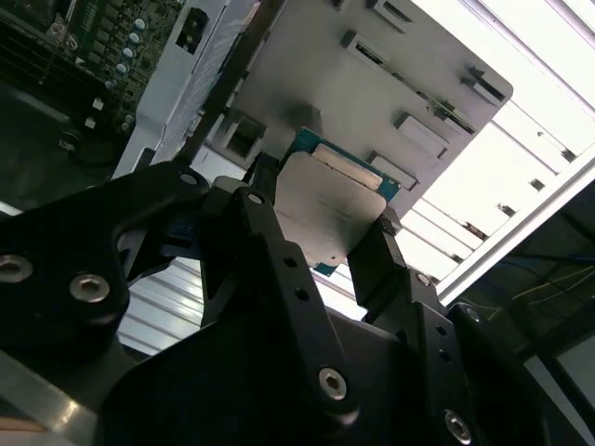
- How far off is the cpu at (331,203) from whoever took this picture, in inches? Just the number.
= 5.6
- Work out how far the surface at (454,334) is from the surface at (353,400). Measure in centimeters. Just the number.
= 4.7
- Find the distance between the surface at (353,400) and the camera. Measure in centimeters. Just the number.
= 6.2
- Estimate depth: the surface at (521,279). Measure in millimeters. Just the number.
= 1443
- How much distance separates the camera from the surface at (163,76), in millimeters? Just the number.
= 183
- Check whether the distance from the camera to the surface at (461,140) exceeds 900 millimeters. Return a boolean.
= false
